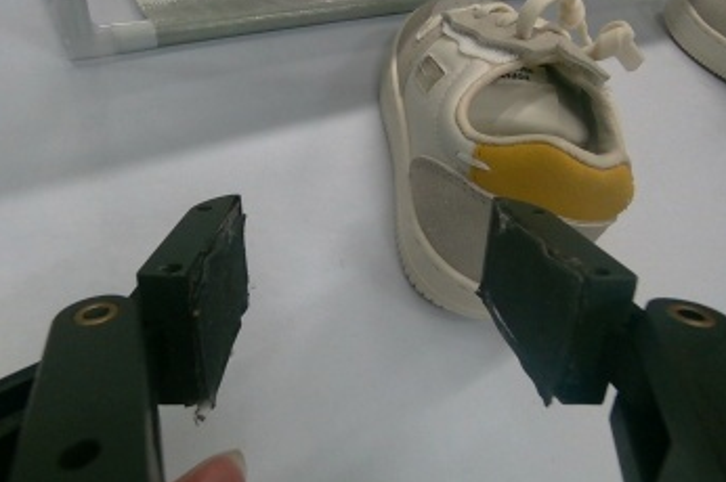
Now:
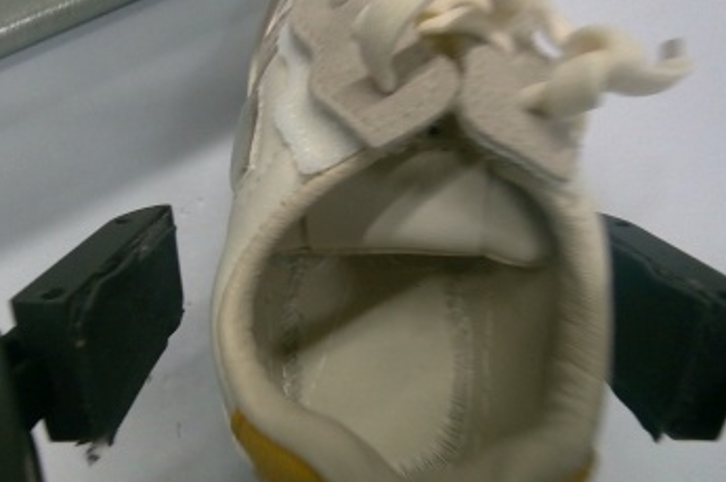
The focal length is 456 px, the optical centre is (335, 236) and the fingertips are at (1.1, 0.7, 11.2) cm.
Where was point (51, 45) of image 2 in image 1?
[245, 39]
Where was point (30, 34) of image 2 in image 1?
[236, 29]
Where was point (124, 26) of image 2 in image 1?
[291, 39]
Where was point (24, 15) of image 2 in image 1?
[237, 17]
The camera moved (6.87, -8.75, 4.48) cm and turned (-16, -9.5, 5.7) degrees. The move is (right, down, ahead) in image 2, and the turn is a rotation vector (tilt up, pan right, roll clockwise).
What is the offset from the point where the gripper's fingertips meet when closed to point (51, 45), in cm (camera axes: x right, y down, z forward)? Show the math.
Same point in image 1: (245, 39)
Lens distortion: small
Corrected for the turn = (245, 39) rotated by (16, 9.5, -5.7) degrees = (284, -122)
Parallax in x = 284 - 51 = 233 px
Pixels from centre = 284 - 335 = -51 px
Depth = (focal length * move right - pixels from centre * move ahead) / parallax = (456 * 6.87 - (-51) * 4.48) / 233 = (3132.72 - (-228.48)) / 233 = 3361.2 / 233 = 14.4 cm
Right of the camera = (x - centre x) * depth / focal length = (51 - 335) * 14.4 / 456 = -9.0 cm
Down from the camera = (y - centre y) * depth / focal length = (45 - 236) * 14.4 / 456 = -6.0 cm
Offset = (right, down, depth) - fingertips = (-9.0, -6.0, 14.4) - (1.1, 0.7, 11.2) = (-10.1, -6.7, 3.2) cm
Between the fingers? no
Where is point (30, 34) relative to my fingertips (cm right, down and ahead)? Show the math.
Same point in image 1: (236, 29)
Lens distortion: small
Corrected for the turn = (236, 29) rotated by (16, 9.5, -5.7) degrees = (272, -133)
Parallax in x = 272 - 30 = 242 px
Pixels from centre = 272 - 335 = -63 px
Depth = (focal length * move right - pixels from centre * move ahead) / parallax = (456 * 6.87 - (-63) * 4.48) / 242 = (3132.72 - (-282.24)) / 242 = 3414.96 / 242 = 14.1 cm
Right of the camera ≈ -9.6 cm
Down from the camera ≈ -6.3 cm
Offset = (right, down, depth) - fingertips = (-9.6, -6.3, 14.1) - (1.1, 0.7, 11.2) = (-10.7, -7.0, 2.9) cm
Between the fingers? no
